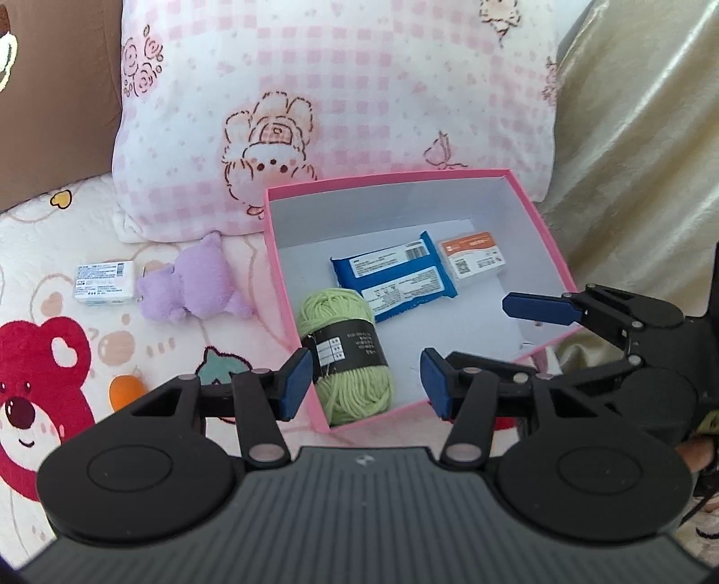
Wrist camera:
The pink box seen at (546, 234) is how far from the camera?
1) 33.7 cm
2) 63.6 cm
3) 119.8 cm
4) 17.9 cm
1
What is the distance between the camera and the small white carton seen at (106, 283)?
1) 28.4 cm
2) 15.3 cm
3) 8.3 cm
1
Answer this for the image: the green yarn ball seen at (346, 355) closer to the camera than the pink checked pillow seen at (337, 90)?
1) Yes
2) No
1
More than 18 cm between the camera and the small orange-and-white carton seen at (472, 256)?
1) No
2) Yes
2
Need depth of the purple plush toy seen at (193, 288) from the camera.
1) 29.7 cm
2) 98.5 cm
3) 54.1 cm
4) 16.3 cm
1
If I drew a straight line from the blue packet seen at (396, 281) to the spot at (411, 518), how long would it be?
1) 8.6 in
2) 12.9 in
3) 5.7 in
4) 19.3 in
2
